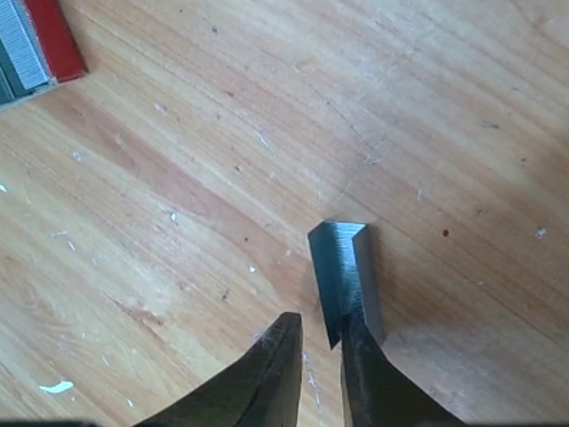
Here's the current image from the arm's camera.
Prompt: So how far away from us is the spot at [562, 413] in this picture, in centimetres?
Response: 12.3

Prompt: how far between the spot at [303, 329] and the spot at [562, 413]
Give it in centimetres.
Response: 7.2

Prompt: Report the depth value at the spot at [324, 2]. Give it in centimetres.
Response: 11.6

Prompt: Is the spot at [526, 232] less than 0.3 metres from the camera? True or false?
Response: true

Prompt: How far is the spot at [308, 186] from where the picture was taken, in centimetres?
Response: 13.8

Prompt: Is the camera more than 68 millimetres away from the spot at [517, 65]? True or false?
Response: true

